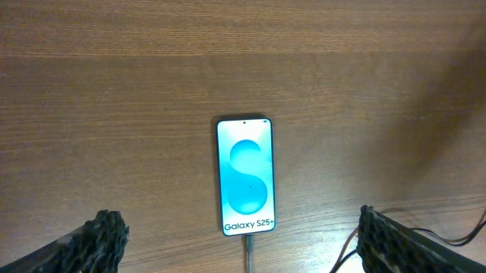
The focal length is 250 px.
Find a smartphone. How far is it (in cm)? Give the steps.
Location: (244, 135)
Edge pixels: (243, 119), (248, 232)
Span in the image = √((248 - 243)² + (232 - 119)²) = 113 px
Physical span ≈ 15.5 cm
Depth = focal length · physical span / span in the image = 250 · 15.5 / 113 = 34.3 cm
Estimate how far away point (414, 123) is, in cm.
39.1
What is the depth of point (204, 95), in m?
0.323
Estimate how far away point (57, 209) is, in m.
0.297
